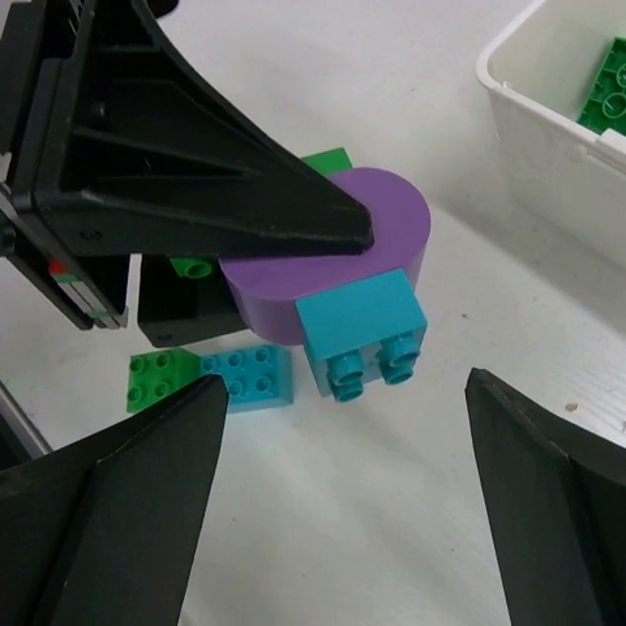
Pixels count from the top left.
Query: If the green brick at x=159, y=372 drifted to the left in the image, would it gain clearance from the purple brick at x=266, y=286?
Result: yes
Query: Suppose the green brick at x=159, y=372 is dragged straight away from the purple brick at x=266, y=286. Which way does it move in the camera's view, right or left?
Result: left
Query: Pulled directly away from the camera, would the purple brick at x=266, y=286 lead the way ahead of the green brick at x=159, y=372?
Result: no
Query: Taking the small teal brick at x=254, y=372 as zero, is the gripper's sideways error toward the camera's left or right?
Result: right
